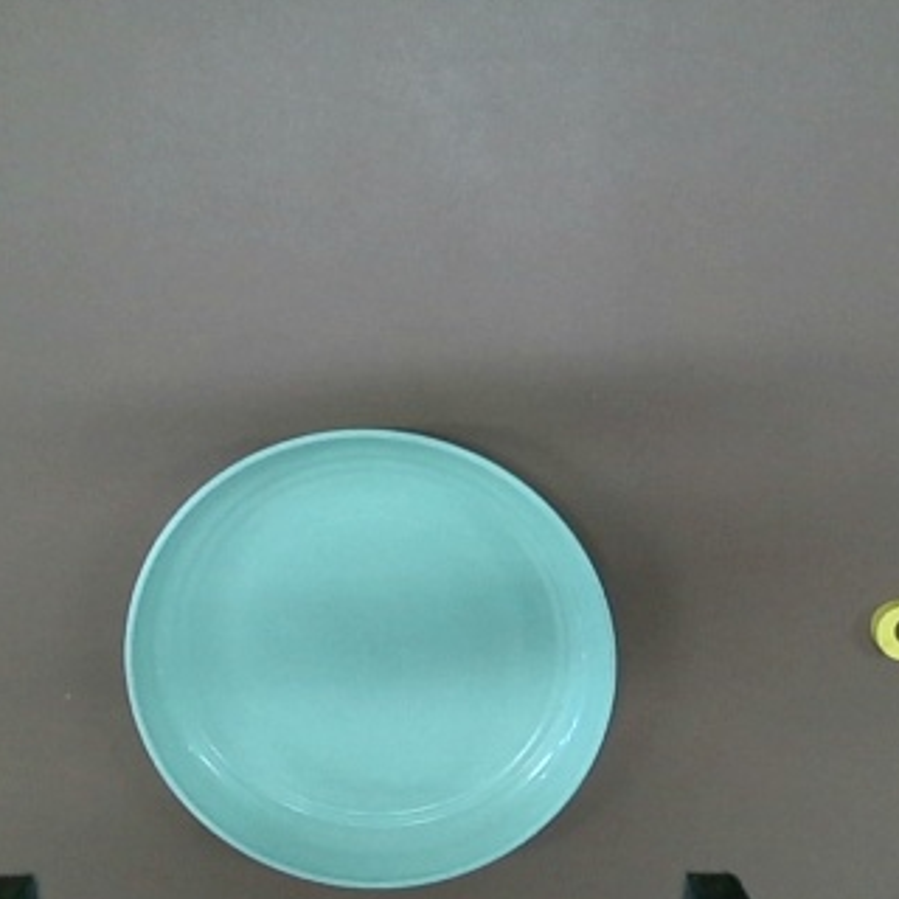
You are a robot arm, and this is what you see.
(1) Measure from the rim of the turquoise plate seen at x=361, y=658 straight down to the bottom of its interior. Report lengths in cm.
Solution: 2.2
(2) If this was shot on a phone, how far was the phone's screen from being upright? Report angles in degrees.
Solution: 79
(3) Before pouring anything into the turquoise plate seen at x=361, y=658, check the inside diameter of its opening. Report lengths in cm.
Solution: 18.6
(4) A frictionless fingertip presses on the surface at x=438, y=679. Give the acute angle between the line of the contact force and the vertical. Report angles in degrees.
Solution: 2
